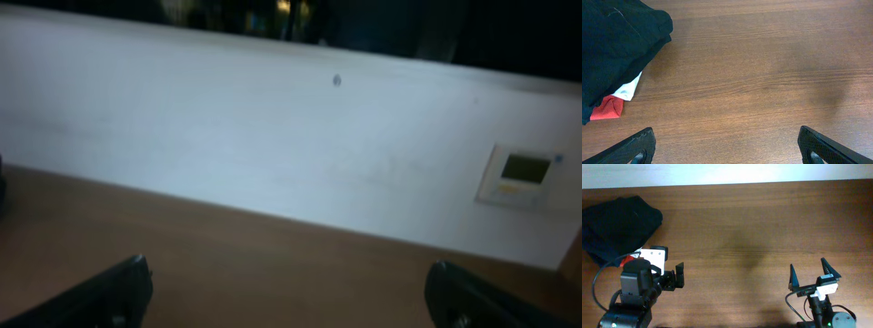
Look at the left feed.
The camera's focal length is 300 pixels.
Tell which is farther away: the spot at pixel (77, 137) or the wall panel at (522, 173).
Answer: The spot at pixel (77, 137).
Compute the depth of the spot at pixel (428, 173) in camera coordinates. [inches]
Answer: About 24.6 in.
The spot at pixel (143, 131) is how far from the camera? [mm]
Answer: About 703 mm.
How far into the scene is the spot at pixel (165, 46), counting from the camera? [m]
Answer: About 0.625 m.
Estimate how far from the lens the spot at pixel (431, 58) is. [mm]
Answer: About 558 mm.
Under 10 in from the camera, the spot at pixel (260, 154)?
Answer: No.
